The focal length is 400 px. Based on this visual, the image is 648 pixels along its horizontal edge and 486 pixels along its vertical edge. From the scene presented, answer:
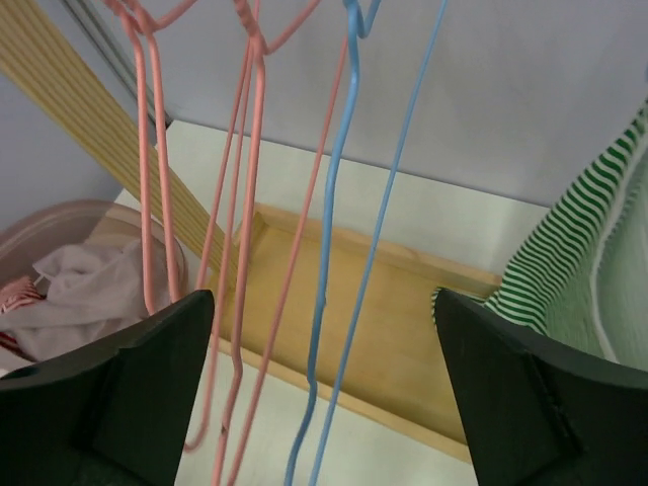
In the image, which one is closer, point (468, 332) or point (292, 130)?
point (468, 332)

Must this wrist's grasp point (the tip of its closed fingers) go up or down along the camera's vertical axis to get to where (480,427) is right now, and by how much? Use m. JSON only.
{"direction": "down", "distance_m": 0.030}

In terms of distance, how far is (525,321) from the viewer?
1.521ft

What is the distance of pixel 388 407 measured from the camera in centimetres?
52.7

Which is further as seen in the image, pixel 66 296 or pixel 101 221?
pixel 101 221

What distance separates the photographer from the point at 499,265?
0.602m

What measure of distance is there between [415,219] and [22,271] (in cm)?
66.0

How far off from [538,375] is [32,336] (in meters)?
0.610

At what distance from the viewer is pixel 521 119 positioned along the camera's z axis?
0.514 metres

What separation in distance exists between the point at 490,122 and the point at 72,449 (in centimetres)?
57.7

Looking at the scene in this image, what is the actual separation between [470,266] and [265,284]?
0.313 meters

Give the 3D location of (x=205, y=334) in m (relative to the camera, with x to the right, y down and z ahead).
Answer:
(-0.044, 0.031, 0.140)

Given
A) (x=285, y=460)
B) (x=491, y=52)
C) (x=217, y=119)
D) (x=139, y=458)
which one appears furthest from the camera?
(x=217, y=119)

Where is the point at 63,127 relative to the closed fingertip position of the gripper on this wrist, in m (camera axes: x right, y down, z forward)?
(-0.207, -0.114, 0.160)

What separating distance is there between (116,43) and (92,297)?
46.2 cm

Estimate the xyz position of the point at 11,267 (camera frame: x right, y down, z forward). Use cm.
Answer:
(-51.5, 3.3, 63.8)

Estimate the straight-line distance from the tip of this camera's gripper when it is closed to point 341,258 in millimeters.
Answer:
490

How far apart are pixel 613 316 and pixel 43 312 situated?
2.064 ft

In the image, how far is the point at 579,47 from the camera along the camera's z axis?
0.409m

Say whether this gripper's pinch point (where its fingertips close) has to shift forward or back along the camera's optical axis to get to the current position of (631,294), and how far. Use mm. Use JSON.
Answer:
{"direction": "forward", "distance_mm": 101}

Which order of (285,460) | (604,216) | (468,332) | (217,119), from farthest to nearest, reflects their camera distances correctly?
(217,119)
(285,460)
(604,216)
(468,332)

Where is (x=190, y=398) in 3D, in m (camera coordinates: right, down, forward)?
(-0.044, 0.049, 0.127)

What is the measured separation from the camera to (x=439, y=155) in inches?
25.02

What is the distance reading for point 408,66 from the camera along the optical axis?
1.679 ft

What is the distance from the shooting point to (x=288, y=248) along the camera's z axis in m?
0.663

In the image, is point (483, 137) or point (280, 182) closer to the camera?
point (483, 137)

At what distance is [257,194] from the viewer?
73.1 cm
